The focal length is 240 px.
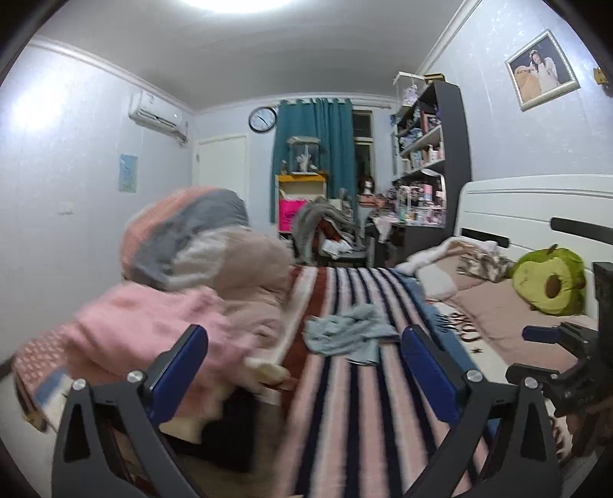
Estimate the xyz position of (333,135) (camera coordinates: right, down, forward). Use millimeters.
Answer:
(378, -1628, 2780)

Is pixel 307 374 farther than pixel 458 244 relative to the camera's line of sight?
No

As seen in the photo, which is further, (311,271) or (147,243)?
(311,271)

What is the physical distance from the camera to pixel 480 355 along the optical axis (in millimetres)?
496

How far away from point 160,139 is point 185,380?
3.272 meters

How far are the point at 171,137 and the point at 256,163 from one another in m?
1.300

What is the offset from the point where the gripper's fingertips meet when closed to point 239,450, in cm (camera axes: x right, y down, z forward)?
(-8.1, 20.2, 7.9)

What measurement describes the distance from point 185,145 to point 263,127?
1.213m

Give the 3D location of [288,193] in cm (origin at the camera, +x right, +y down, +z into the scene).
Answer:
(-21.4, -84.5, 297.5)

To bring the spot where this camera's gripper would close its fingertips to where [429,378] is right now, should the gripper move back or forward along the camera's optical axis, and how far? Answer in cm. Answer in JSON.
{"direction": "back", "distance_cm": 4.6}

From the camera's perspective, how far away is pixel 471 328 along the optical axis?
63.8 centimetres

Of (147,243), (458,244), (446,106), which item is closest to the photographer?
(147,243)

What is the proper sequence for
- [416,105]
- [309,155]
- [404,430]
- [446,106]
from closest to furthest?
1. [404,430]
2. [446,106]
3. [416,105]
4. [309,155]

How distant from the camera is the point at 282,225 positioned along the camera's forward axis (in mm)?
2895

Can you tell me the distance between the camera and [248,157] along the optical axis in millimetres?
3053

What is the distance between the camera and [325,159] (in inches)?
112.59

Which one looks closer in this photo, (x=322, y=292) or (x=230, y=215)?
(x=230, y=215)

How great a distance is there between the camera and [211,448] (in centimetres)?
19.4

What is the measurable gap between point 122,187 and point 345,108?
2.899m

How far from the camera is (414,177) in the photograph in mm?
2269

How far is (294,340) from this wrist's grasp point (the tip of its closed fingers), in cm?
57.7

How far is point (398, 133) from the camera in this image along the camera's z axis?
2.418 meters

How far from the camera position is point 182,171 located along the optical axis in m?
2.929

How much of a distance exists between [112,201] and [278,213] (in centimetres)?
199.9

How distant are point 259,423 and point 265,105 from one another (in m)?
3.591

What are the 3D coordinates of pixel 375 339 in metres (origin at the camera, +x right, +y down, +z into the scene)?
(0.201, 0.233, 0.628)

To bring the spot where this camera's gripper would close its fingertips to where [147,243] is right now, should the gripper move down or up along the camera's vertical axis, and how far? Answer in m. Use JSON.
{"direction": "up", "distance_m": 0.085}
